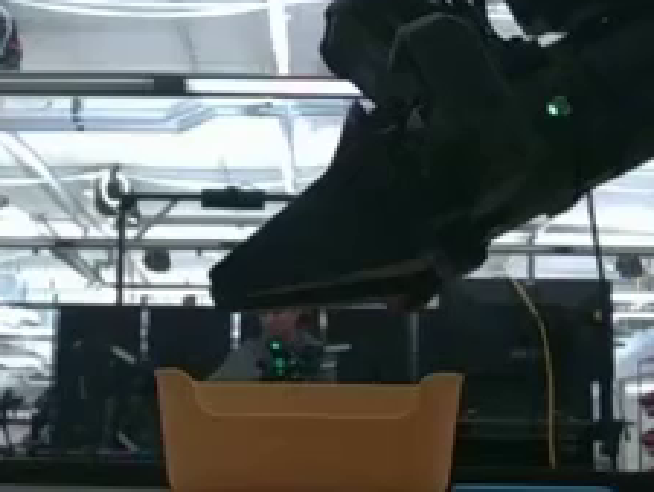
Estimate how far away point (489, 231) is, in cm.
34.3
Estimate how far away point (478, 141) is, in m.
0.267
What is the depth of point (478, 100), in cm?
27.0
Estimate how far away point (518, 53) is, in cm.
34.8
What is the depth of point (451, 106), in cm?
26.9
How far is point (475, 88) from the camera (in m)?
0.270
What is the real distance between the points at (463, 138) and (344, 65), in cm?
13.5
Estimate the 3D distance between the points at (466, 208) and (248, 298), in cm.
10.6
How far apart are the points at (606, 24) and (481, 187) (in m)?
0.135
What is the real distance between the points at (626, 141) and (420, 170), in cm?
9.0
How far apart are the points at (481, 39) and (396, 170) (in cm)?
5.5
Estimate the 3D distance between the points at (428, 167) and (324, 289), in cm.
7.3
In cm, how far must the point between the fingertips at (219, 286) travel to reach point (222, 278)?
1.4
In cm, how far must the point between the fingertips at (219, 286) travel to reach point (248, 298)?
1.5
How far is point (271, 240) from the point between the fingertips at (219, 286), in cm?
3.0
